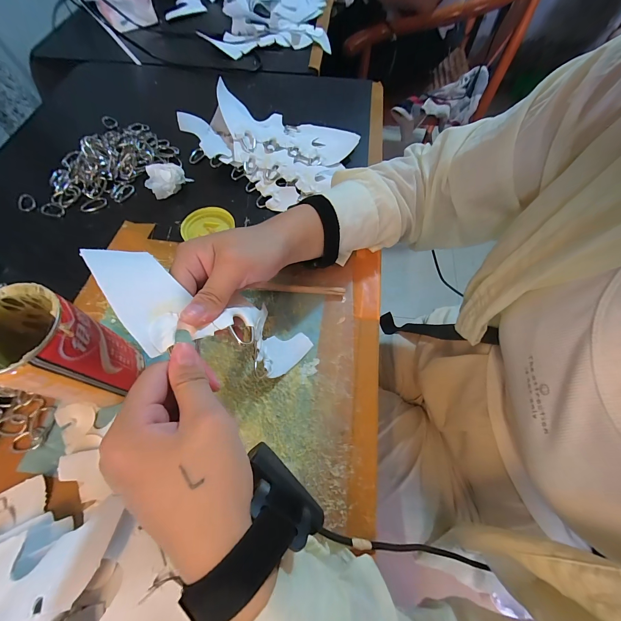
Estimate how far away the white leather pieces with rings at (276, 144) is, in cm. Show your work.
Opposite edges: (176, 116), (332, 179)
Real size ≈ 24.2 cm
Size in the image = sqrt((332 - 176)^2 + (179 - 116)^2) = 168 px
Focal length ≈ 280 px
Distance = focal length * real size / size in the image = 280 * 24.2 / 168 = 40.3 cm
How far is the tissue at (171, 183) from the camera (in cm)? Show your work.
Opposite edges: (145, 180), (193, 180)
Real size ≈ 6.5 cm
Size in the image = 193 - 145 = 48 px
Distance = focal length * real size / size in the image = 280 * 6.5 / 48 = 37.9 cm
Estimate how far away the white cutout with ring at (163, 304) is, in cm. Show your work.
Opposite edges: (79, 251), (302, 358)
Real size ≈ 20.6 cm
Size in the image = sqrt((302 - 79)^2 + (358 - 251)^2) = 247 px
Distance = focal length * real size / size in the image = 280 * 20.6 / 247 = 23.4 cm
